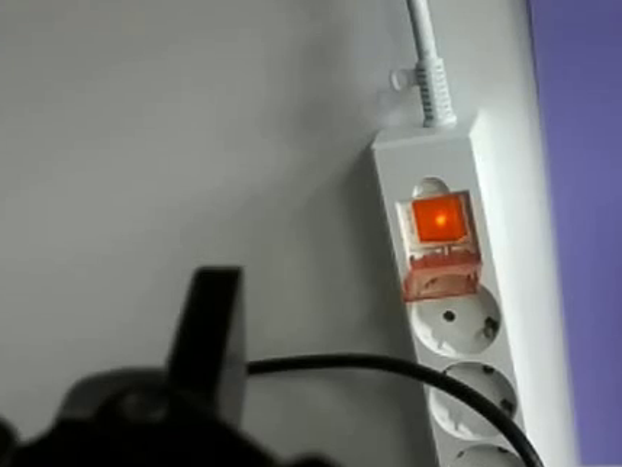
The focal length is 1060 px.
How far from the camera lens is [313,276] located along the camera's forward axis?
21.07 inches

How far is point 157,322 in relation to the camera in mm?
566

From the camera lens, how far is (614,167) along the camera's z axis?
0.48 metres

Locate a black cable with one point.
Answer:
[360, 361]

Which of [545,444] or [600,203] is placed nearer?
[600,203]

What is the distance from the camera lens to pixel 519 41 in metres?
0.47

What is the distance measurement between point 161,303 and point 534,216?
19.9 centimetres

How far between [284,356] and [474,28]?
0.20 metres

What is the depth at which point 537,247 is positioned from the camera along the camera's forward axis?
19.81 inches

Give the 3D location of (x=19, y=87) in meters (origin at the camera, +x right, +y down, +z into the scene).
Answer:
(-0.147, -0.074, 0.538)

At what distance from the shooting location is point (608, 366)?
51.5cm

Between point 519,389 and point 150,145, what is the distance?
0.21 meters

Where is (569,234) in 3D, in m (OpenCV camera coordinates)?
(0.121, 0.000, 0.498)

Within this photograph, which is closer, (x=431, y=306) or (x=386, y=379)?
(x=431, y=306)

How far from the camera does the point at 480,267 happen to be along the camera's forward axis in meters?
0.47

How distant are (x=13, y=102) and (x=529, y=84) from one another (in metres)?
0.26

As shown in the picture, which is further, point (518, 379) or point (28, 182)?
point (28, 182)

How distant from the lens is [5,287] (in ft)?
1.91
